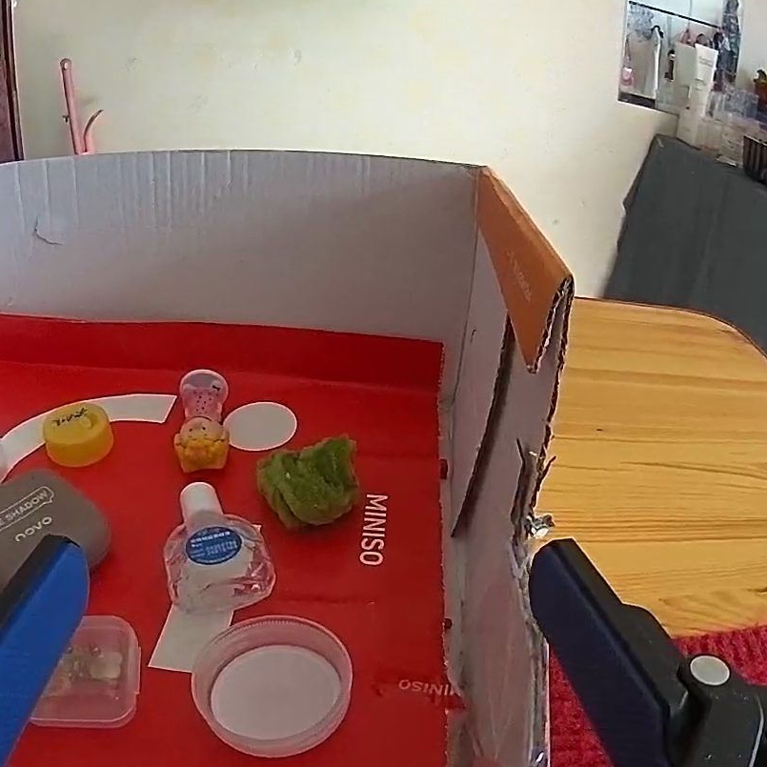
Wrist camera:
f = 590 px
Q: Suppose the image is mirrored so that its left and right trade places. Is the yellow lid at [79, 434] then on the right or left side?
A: right
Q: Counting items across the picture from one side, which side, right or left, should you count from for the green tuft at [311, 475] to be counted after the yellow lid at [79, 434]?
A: left
